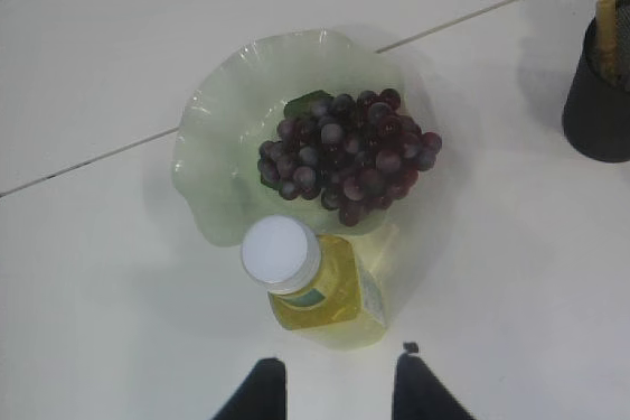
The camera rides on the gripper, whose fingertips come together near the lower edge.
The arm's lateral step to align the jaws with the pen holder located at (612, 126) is 21 cm right.
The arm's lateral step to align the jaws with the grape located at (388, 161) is 4 cm right.
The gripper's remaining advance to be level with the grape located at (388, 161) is 30 cm.
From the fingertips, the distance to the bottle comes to 21 cm.
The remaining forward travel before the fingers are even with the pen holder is 32 cm.
